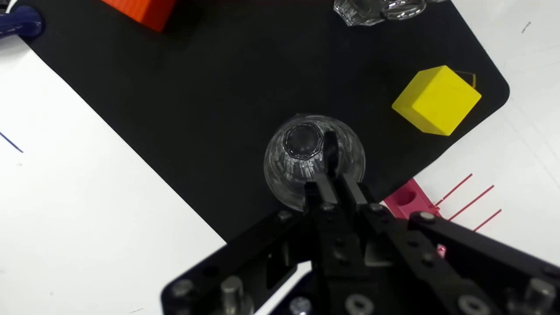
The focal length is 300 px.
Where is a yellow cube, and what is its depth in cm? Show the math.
Pixel: (438, 99)
Edges: (411, 80), (461, 121)
Apparent size = sqrt((461 - 411)**2 + (121 - 80)**2) = 65 px
Physical size ~ 6.5 cm
Distance from the camera = focal length * physical size / apparent size = 300 * 6.5 / 65 = 30.0 cm
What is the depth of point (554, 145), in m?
0.351
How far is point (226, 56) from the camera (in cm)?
33.0
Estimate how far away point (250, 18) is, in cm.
32.1
